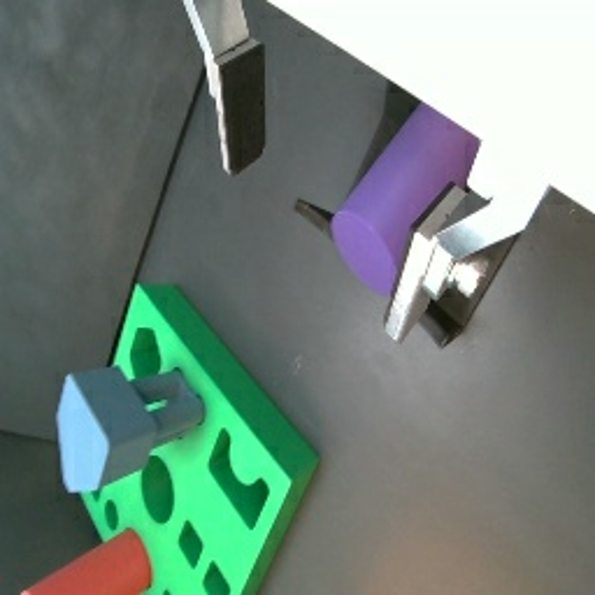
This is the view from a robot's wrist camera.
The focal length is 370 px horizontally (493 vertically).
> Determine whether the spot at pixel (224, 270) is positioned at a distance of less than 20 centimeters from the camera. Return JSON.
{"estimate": false}
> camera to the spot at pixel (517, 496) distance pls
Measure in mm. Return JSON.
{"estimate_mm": 249}
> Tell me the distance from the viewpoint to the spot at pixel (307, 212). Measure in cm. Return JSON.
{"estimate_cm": 25.5}
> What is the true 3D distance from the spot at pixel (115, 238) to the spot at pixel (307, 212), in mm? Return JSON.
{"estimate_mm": 290}
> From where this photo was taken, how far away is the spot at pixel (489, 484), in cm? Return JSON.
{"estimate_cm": 25.8}
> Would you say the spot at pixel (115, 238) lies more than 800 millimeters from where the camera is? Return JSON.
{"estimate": false}
